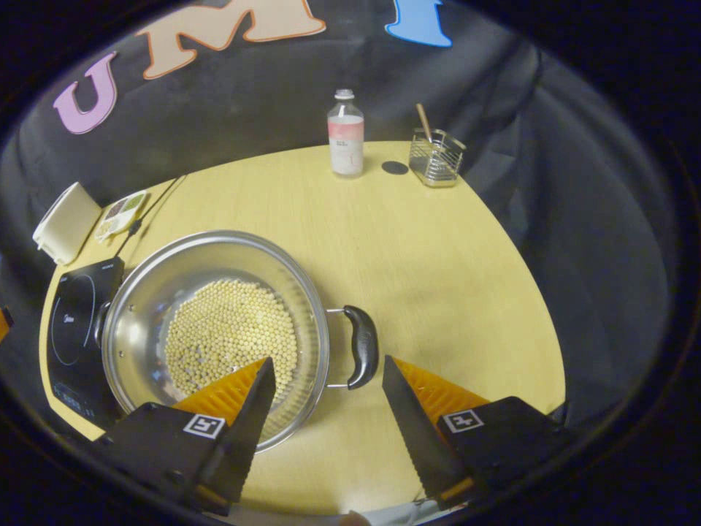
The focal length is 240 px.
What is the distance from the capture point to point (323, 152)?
497mm

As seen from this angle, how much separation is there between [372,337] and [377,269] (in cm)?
13.3

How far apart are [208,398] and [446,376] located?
0.24 metres

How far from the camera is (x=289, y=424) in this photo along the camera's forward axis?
0.15 metres

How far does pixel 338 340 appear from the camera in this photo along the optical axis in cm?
24.8

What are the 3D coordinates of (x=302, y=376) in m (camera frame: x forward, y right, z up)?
(0.213, -0.047, -0.134)

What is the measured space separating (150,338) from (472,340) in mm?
420

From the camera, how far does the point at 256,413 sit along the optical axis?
0.09 m

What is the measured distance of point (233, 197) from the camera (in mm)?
396

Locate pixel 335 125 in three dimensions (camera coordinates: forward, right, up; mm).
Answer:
(327, -18, 260)

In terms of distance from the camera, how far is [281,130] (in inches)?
17.12

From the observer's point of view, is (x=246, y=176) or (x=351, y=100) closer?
(x=351, y=100)

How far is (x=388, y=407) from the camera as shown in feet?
0.67

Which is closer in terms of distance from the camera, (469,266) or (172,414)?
(172,414)

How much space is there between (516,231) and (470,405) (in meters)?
0.83

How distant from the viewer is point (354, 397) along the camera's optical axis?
0.21m

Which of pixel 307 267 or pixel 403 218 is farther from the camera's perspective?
pixel 403 218

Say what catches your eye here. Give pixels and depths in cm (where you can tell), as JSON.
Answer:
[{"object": "wire holder", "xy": [435, 156]}, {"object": "bottle", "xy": [346, 134], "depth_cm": 34.0}, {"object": "yellow table", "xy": [441, 248], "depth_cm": 33.3}]
